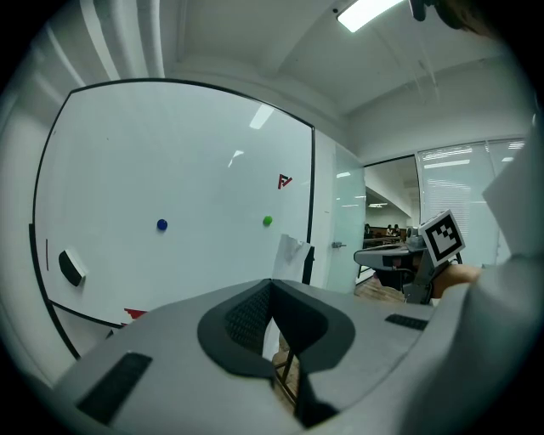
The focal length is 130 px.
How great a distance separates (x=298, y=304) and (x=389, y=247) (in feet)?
0.871

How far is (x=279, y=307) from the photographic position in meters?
0.090

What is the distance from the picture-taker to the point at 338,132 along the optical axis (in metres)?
1.863

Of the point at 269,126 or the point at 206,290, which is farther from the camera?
the point at 269,126

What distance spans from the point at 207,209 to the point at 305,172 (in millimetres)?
403

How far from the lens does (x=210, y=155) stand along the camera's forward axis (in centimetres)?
34.5

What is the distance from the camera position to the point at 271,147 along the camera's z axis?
438 mm

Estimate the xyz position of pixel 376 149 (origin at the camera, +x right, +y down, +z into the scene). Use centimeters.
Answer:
(183.1, -120.5, 172.6)

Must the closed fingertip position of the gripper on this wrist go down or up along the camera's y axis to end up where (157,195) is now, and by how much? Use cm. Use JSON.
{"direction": "up", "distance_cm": 11.4}

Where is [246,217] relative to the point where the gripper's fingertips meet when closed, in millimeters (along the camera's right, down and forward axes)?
(-88, -52, 298)

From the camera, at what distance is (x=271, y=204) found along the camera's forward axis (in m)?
0.447

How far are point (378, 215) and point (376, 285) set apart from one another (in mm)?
1615

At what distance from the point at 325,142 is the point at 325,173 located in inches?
19.49

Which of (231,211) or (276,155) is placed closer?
(231,211)

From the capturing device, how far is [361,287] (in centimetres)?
224.5

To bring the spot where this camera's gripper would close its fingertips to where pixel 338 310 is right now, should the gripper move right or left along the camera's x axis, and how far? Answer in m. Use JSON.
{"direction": "right", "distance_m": 0.029}

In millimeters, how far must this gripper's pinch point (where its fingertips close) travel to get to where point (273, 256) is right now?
357

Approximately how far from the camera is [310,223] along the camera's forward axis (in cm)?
53.6

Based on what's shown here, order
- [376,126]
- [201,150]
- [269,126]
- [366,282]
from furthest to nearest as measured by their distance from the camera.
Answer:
[366,282] → [376,126] → [269,126] → [201,150]

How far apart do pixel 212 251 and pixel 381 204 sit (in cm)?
320.8

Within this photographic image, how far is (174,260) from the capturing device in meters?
0.310

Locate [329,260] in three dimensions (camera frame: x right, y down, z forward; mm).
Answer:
(769, 573, 1582)

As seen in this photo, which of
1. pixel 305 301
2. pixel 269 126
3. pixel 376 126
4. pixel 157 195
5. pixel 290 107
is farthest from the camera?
pixel 376 126

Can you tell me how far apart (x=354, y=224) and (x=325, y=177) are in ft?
3.060

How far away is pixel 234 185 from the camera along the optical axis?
1.261ft

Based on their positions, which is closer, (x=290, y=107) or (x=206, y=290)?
(x=206, y=290)

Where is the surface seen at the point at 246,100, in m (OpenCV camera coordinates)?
(-0.094, -0.444, 0.382)
